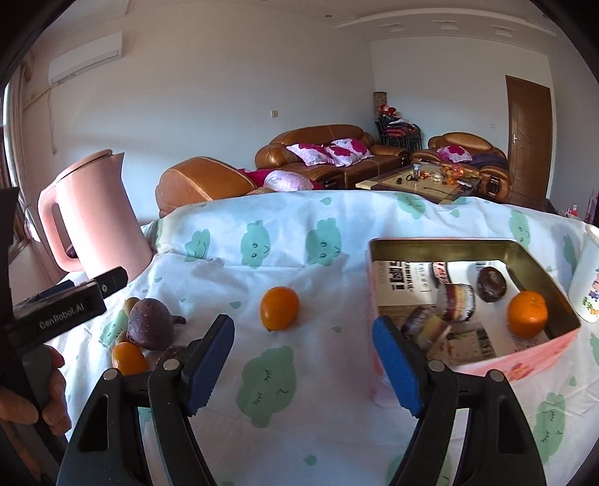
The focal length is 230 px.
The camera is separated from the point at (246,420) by 5.0 inches.
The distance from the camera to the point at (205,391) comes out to 2.7 inches.
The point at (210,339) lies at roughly 3.3 inches from the camera.
